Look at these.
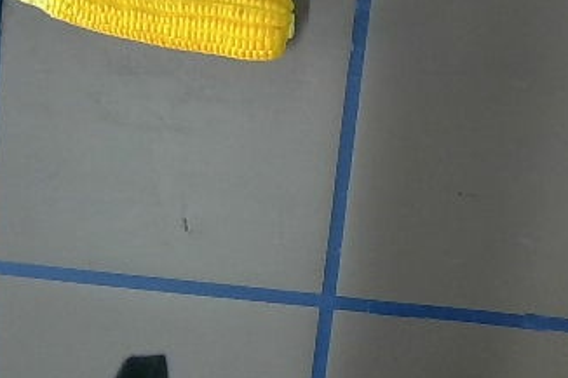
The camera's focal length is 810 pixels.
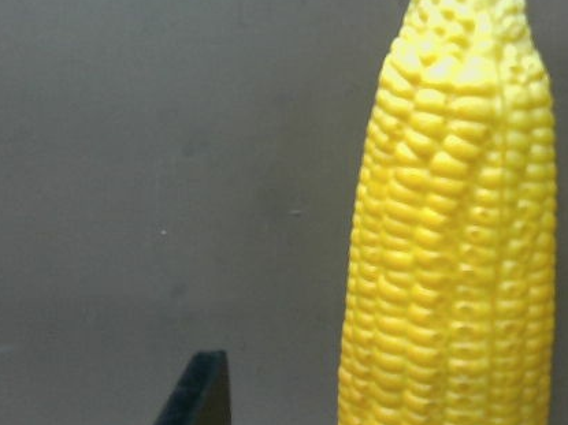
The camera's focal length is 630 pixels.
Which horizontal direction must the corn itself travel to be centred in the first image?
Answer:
right
